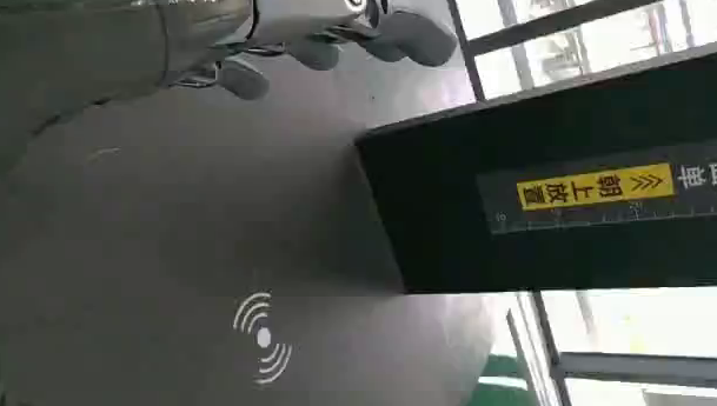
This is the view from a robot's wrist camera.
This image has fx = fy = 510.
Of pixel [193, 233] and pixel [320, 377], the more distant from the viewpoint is pixel [320, 377].
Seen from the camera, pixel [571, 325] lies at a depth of 2.722 m.
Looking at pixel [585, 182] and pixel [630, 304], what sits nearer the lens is pixel [585, 182].
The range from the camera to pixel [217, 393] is 0.261 m.
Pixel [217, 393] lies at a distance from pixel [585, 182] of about 0.260 m.
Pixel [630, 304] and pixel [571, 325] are 0.323 m apart.
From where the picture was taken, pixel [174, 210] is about 0.252 m away.
